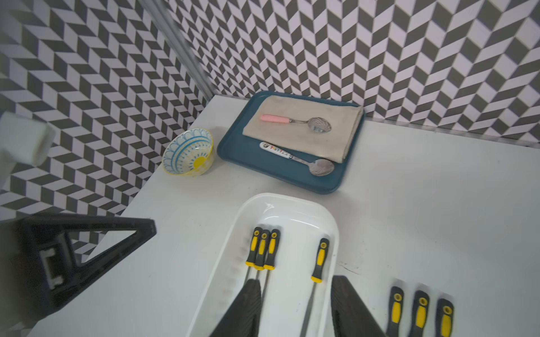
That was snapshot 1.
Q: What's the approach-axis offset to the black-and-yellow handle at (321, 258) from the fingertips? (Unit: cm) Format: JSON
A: {"answer_cm": 15.0}
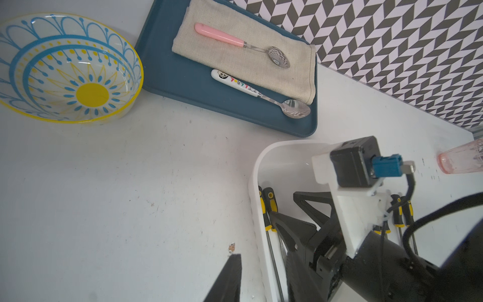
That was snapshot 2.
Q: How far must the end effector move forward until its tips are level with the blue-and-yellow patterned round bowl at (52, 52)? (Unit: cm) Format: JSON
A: {"answer_cm": 18.4}
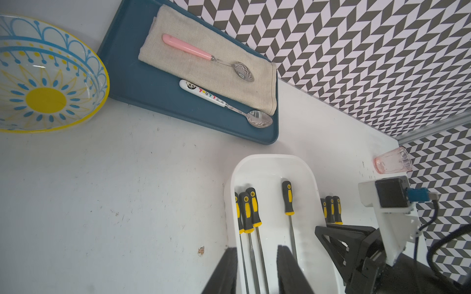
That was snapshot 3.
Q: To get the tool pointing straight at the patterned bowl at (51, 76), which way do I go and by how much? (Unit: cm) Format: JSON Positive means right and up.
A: {"right_cm": -25.9, "up_cm": 7.7}
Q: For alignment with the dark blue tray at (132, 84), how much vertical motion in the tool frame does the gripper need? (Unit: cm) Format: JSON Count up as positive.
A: {"up_cm": 6.4}
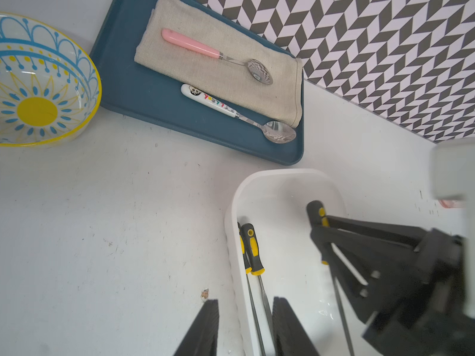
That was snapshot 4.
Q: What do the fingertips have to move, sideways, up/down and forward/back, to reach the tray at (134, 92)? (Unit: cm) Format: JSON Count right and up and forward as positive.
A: {"right_cm": -13.4, "up_cm": 7.4, "forward_cm": 24.0}
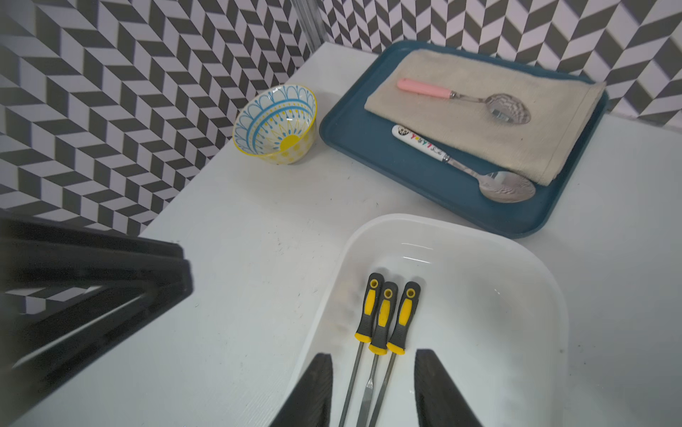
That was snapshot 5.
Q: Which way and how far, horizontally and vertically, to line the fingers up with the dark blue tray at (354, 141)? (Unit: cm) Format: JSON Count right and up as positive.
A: {"right_cm": -0.7, "up_cm": 3.1}
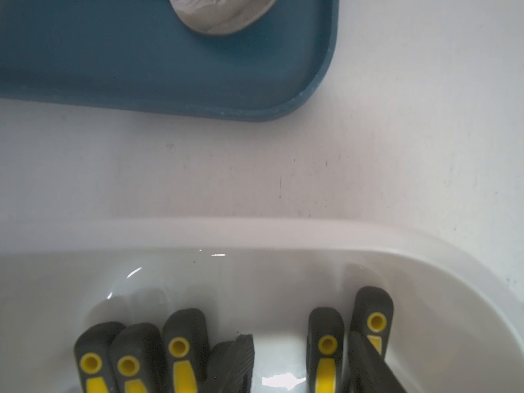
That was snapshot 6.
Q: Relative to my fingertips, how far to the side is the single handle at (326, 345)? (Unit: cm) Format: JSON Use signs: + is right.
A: {"right_cm": 1.7}
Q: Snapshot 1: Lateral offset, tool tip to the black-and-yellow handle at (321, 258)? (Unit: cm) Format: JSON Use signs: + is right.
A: {"right_cm": 5.7}
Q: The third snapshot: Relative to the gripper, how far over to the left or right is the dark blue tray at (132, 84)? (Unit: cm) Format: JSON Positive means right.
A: {"right_cm": -18.5}
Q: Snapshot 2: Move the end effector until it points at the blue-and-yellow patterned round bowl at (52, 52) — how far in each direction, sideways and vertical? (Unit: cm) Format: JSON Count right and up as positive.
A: {"right_cm": -25.0, "up_cm": 10.4}
